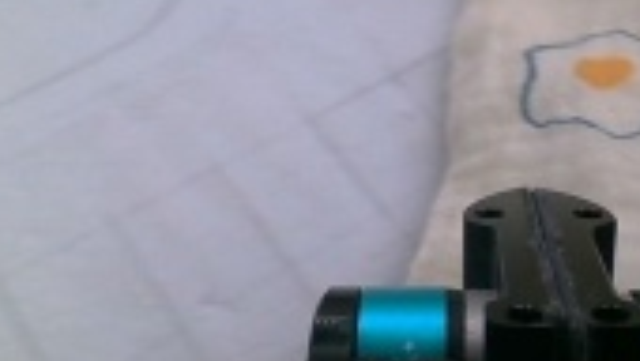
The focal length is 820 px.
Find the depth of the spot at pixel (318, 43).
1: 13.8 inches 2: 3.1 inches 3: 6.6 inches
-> 3
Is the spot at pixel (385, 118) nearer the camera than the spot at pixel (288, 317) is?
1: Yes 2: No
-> 2
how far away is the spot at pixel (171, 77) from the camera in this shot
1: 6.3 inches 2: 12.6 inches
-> 1
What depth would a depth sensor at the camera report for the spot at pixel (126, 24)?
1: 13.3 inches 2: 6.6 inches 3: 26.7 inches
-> 2
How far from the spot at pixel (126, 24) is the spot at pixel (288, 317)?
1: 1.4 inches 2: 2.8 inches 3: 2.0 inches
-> 2
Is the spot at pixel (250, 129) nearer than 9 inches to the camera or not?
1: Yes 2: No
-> 1
